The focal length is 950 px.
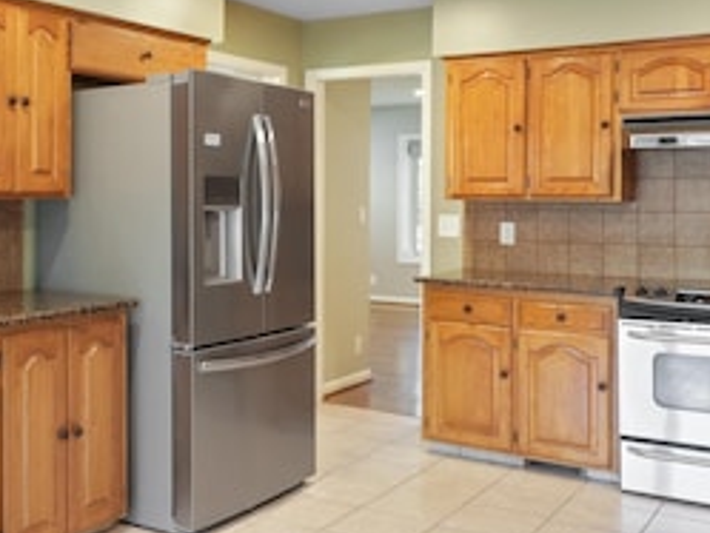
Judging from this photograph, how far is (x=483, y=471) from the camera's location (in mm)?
4718

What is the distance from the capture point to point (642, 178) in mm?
4992

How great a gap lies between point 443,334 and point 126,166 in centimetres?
197

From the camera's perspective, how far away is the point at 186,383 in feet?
11.8

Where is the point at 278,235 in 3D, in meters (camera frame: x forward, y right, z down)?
(3.98, -0.33, -0.14)

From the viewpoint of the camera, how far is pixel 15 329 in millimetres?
3087

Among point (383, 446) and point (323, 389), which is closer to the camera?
point (383, 446)

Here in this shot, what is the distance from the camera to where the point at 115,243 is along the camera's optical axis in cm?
370

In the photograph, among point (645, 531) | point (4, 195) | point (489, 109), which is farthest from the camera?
point (489, 109)

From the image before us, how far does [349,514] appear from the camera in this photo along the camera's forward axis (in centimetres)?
403

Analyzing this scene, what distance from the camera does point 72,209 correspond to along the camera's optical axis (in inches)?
149

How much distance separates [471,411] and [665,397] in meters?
0.90

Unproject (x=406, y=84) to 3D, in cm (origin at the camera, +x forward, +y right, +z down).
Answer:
(872, 45, -168)

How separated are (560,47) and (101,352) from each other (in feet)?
9.09

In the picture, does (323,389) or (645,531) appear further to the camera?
(323,389)

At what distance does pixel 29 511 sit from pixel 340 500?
1.44 meters

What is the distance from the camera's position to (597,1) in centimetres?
477

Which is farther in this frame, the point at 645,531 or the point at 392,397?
the point at 392,397

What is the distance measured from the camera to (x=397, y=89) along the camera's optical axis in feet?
30.2

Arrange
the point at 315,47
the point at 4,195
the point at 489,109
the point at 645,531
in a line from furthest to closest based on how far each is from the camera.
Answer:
1. the point at 315,47
2. the point at 489,109
3. the point at 645,531
4. the point at 4,195

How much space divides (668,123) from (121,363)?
2.73 m

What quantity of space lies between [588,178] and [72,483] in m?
2.83

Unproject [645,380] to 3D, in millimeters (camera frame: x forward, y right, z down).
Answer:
(4423, 1233, 479)
